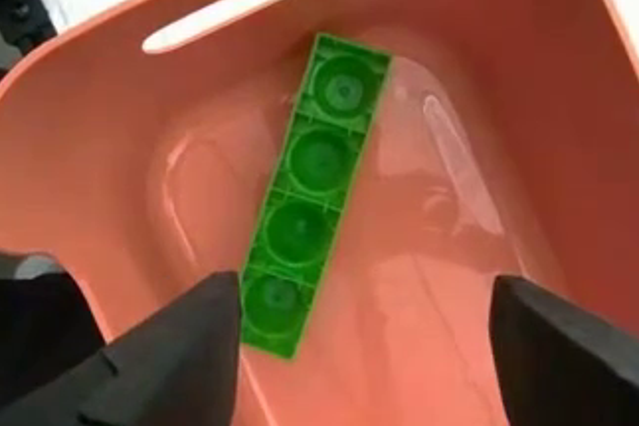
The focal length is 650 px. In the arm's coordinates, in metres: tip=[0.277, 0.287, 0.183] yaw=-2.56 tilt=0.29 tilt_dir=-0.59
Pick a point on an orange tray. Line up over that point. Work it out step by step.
Orange tray: pixel (630, 272)
Going straight down, the gripper lands at: (381, 194)
Gap right in the picture ~ 0.087 m
Gap up in the picture ~ -0.020 m
Picture right, in the arm's axes = (cos(yaw), sin(yaw)) = (cos(-2.56), sin(-2.56)) = (-0.836, -0.549)
Picture up, in the arm's axes = (-sin(yaw), cos(yaw)) = (0.549, -0.836)
Move = gap right * picture right + gap up * picture up = 0.087 * (-0.836, -0.549) + (-0.020) * (0.549, -0.836) = (-0.084, -0.031) m
Target = tip + move = (0.277, 0.287) + (-0.084, -0.031) = (0.193, 0.256) m
Length of the move = sqrt((-0.084)**2 + (-0.031)**2) = 0.090 m
Lined up before moving (within 0.02 m)? 0.090 >= 0.02, so no
